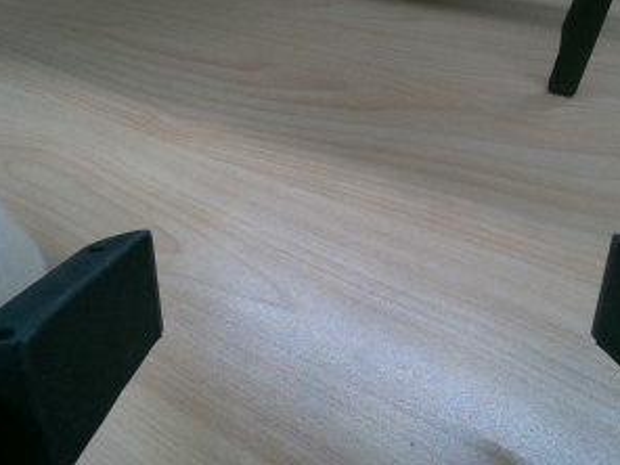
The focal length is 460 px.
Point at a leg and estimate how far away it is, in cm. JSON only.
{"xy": [583, 26], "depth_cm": 21.9}
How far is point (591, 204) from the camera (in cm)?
18.7
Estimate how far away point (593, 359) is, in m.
0.139
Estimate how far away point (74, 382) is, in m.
0.065
